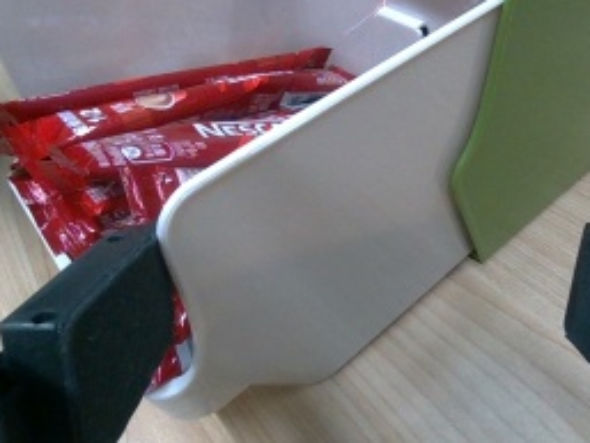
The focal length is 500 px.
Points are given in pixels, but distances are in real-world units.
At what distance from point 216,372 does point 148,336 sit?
3.6cm

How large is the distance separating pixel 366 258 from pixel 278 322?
35 mm

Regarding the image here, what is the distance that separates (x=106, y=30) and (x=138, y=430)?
0.147 meters

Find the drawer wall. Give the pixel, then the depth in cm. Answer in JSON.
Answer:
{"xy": [317, 237], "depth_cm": 11.0}

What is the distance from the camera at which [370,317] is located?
171 mm

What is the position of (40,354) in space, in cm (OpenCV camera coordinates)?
(-3.1, 1.6, 6.2)

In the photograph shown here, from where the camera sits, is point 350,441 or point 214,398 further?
point 350,441

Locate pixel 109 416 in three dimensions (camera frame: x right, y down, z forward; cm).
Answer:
(-2.6, 2.8, 7.1)

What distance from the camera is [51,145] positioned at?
0.172 metres

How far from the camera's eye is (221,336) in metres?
0.105

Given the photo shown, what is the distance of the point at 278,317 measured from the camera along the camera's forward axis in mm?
122

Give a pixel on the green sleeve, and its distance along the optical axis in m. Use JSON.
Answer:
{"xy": [568, 79], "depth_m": 0.157}

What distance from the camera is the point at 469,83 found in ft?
0.417

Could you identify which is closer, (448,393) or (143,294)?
(143,294)

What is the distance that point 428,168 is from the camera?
5.45 inches

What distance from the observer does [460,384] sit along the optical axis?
17.1 centimetres

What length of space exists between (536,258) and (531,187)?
33mm

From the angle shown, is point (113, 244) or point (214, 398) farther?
point (214, 398)

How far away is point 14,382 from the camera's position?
0.210 ft
